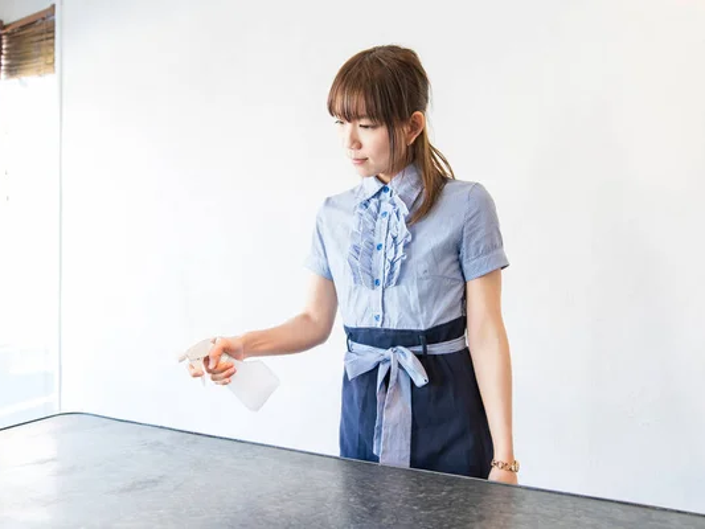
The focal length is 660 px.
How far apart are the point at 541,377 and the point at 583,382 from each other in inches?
4.9

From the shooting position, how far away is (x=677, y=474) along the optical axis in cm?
186

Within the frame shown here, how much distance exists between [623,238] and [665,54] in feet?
1.70

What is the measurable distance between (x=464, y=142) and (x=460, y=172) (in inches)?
3.8

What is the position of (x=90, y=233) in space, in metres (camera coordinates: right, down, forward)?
(-1.20, -0.14, 3.00)

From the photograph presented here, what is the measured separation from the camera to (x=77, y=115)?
3020 mm

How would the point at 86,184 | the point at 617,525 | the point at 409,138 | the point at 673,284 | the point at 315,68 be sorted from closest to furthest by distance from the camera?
the point at 617,525 < the point at 409,138 < the point at 673,284 < the point at 315,68 < the point at 86,184

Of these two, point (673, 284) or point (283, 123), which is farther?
point (283, 123)

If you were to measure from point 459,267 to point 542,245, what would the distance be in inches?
35.2

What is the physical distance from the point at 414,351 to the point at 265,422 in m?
1.50

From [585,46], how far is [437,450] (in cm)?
134

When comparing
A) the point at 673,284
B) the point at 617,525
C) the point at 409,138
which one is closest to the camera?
the point at 617,525

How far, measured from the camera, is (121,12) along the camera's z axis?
9.44ft

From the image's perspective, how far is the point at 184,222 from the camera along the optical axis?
2709 mm

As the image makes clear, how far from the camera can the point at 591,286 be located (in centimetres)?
196

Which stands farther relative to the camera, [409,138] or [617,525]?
[409,138]

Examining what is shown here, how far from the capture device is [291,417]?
2.48 meters

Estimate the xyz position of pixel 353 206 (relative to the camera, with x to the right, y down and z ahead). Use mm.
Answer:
(3, -115, 1322)

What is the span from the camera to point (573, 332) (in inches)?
78.4

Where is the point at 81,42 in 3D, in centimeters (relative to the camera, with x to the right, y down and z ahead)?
(-124, -101, 300)

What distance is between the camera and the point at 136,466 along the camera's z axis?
94 cm

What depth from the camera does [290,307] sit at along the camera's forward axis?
2.48 meters
